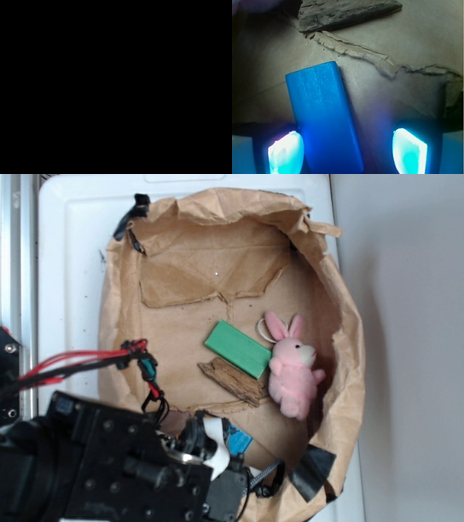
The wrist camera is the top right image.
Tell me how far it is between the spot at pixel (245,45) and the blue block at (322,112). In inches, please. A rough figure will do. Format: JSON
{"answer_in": 3}
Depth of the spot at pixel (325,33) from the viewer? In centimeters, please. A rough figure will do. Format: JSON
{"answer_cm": 8}
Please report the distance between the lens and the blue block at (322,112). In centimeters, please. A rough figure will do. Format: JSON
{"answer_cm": 7}
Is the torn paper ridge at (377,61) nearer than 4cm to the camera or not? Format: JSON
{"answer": false}
